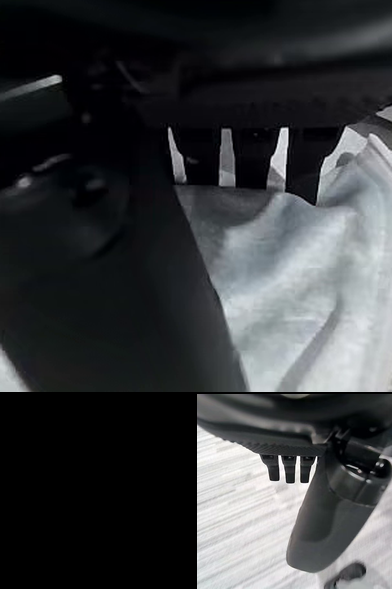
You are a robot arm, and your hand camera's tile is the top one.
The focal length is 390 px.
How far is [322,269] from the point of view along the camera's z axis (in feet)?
0.32

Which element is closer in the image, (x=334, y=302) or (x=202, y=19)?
(x=202, y=19)

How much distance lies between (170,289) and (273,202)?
0.06 metres

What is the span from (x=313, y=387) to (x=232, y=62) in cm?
7.9

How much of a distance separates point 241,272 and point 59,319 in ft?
0.18

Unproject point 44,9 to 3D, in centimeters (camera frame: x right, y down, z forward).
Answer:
(-1.8, -2.3, 5.0)

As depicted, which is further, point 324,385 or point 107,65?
point 324,385

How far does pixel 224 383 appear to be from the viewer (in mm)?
71

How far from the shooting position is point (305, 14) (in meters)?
0.05

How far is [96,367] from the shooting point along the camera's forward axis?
0.190 feet

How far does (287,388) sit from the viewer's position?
92mm

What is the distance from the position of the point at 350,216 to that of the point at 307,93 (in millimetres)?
53

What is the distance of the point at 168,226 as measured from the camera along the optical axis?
6.0 cm

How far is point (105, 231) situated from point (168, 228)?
1.2cm

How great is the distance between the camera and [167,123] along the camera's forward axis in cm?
6.9

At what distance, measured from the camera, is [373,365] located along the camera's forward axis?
94 mm

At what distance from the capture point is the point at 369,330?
9.6cm

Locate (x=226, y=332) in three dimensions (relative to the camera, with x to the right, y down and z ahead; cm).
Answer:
(0.6, 2.7, 7.5)

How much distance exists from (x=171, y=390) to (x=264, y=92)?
0.05m

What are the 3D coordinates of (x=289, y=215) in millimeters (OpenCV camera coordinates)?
(26, 6, 108)
